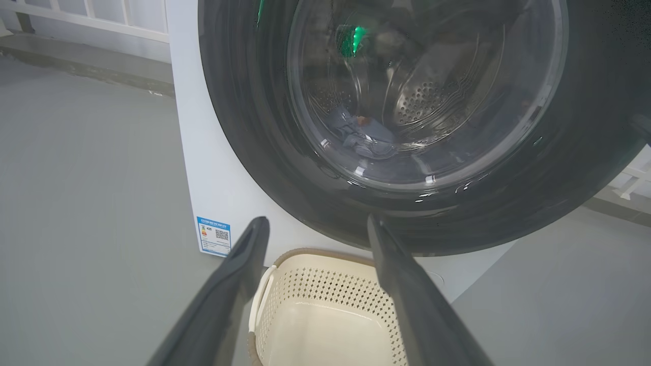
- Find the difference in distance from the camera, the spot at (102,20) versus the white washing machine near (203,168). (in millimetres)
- About 585 mm further away.
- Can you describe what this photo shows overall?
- A front-loading washing machine with a large round door stands on a smooth floor, with a laundry basket in front of it. Two dark gripper fingers reach in from the bottom of the view. Parts of a railing can be seen in the background.
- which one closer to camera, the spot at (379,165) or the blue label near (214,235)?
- The closer one is the spot at (379,165).
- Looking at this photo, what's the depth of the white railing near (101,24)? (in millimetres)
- It's about 993 mm away.
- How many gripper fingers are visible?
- There are two gripper fingers.
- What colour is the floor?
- Grey
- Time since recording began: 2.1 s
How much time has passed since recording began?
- 2.1 s
